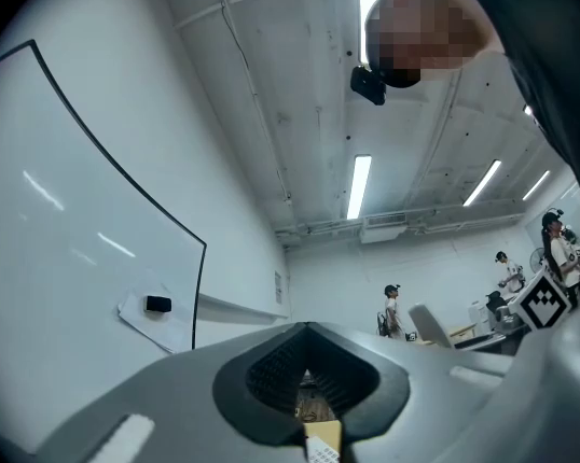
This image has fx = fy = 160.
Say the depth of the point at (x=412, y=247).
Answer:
~3.31 meters
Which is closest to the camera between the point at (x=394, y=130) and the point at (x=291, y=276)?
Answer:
The point at (x=394, y=130)
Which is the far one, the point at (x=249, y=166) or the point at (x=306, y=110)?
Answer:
The point at (x=249, y=166)
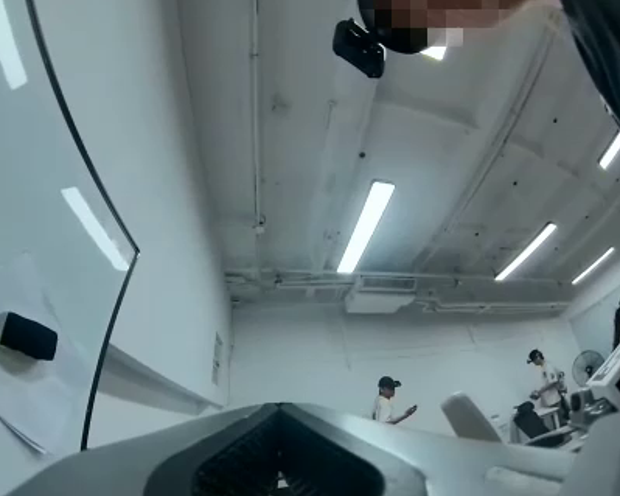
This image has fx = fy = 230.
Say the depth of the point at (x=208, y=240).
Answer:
~2.30 meters
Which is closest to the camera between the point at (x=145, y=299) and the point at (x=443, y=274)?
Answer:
The point at (x=145, y=299)
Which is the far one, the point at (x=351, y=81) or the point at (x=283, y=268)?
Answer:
The point at (x=283, y=268)
